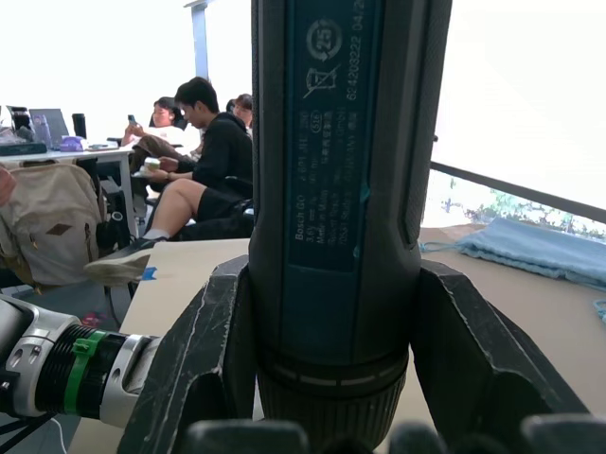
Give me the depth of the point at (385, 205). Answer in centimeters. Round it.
Roughly 7 cm.
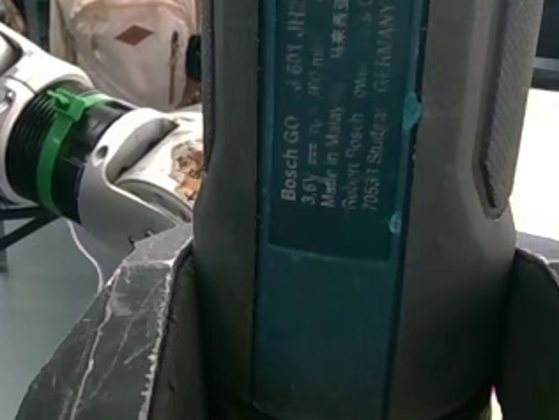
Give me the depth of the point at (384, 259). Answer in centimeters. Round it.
Roughly 7 cm.
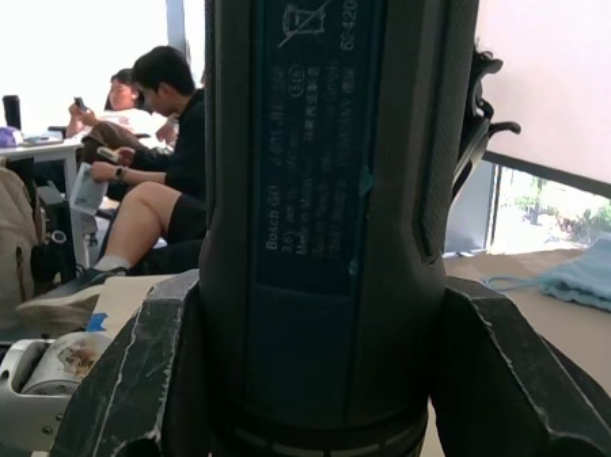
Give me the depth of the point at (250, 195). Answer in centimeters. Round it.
Roughly 7 cm.
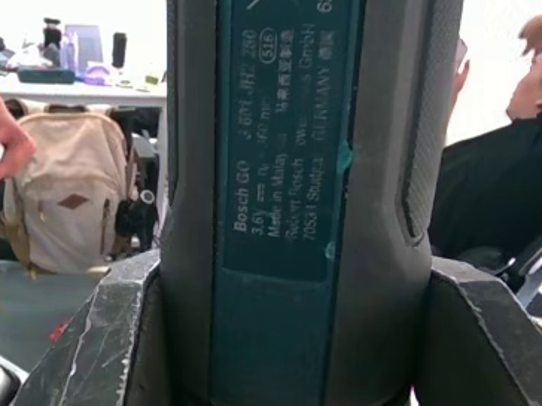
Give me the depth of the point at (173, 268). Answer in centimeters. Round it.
Roughly 8 cm.
